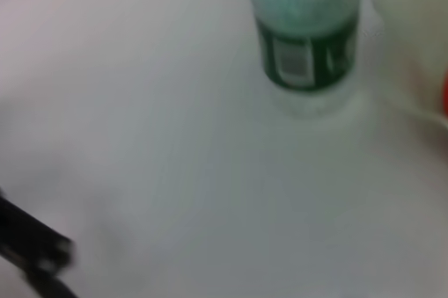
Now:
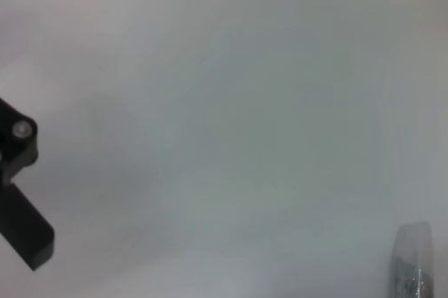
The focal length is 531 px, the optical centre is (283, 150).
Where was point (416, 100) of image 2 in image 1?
[349, 198]
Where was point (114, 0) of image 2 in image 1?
[120, 148]
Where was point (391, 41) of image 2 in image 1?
[327, 155]
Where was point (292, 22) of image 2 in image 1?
[252, 149]
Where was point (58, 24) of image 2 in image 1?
[80, 171]
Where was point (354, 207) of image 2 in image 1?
[308, 286]
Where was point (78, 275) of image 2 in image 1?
out of view
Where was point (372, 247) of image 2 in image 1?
out of view
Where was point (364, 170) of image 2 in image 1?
[314, 255]
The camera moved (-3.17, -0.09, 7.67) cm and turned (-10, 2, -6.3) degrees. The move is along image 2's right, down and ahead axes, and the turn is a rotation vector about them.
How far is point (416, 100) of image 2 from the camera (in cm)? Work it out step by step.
In image 1: (349, 198)
Lens distortion: small
With the camera's turn undone = (349, 198) rotated by (10, -2, 6.3) degrees = (330, 111)
Disparity in x = 330 - 416 = -86 px
Pixels from centre = 330 - 283 = 47 px
Depth = (focal length · move right - pixels from centre · move ahead) / disparity = (531 · (-3.17) - 47 · 7.67) / (-86) = (-1683.27 - 360.49) / (-86) = -2043.76 / (-86) = 23.8 cm
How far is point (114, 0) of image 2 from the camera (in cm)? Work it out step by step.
In image 1: (120, 148)
Lens distortion: small
With the camera's turn undone = (120, 148) rotated by (10, -2, 6.3) degrees = (103, 34)
Disparity in y = 34 - 0 = 34 px
Pixels from centre = 34 - 150 = -116 px
Depth = (focal length · move down - pixels from centre · move ahead) / disparity = (531 · (-0.09) - (-116) · 7.67) / 34 = (-47.79 - (-889.72)) / 34 = 841.93 / 34 = 24.8 cm
